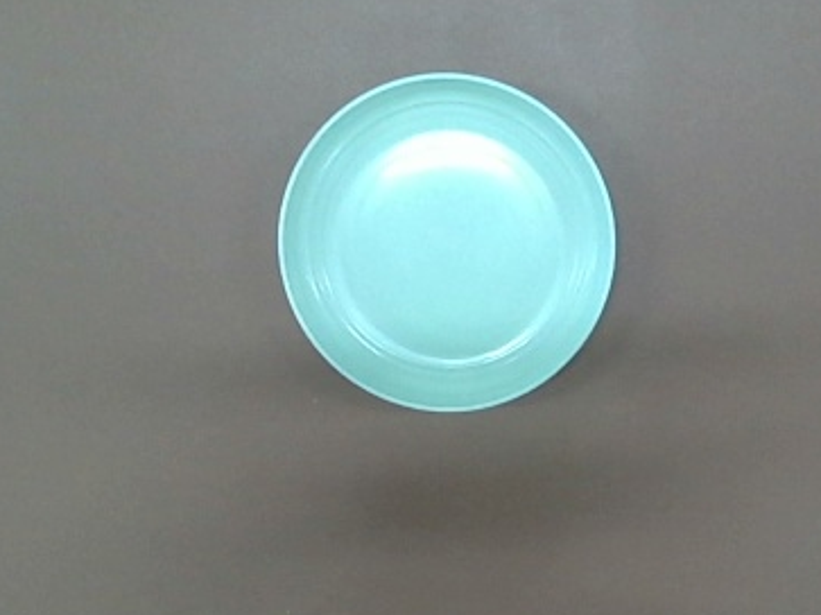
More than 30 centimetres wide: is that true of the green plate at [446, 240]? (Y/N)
N.
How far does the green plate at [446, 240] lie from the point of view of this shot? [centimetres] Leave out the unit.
53.3
